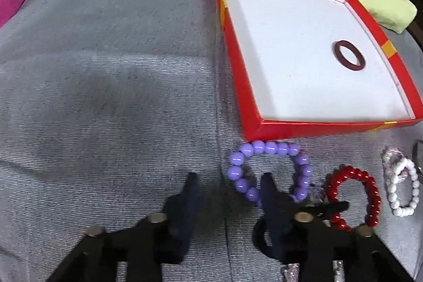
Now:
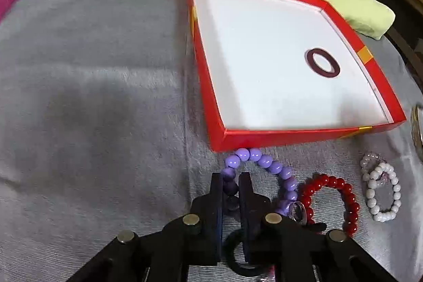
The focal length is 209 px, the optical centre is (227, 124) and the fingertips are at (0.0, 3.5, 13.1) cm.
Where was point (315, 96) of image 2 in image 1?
[342, 89]
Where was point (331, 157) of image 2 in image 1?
[357, 150]
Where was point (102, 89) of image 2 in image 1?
[131, 76]
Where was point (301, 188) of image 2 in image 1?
[328, 179]
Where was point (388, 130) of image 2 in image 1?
[410, 126]
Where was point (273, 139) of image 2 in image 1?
[306, 130]
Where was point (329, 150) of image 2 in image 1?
[355, 143]
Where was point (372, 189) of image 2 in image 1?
[393, 183]
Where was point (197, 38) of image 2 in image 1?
[228, 26]
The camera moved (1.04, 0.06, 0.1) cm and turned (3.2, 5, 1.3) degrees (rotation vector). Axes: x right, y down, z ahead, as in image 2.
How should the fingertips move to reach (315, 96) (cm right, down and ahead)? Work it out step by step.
In image 1: (342, 89)
Lens distortion: too large to triangulate
Depth ≈ 19.5 cm
Right of the camera ≈ 8.8 cm
Down from the camera ≈ -2.8 cm
Offset = (right, down, depth) − fingertips = (8.8, -2.8, 19.5) − (0.0, 3.5, 13.1) = (8.8, -6.3, 6.4) cm
Between the fingers? no
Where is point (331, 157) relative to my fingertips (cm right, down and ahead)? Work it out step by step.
In image 1: (357, 150)
Lens distortion: too large to triangulate
Depth ≈ 16.8 cm
Right of the camera ≈ 9.2 cm
Down from the camera ≈ 2.9 cm
Offset = (right, down, depth) − fingertips = (9.2, 2.9, 16.8) − (0.0, 3.5, 13.1) = (9.2, -0.6, 3.7) cm
Between the fingers? no
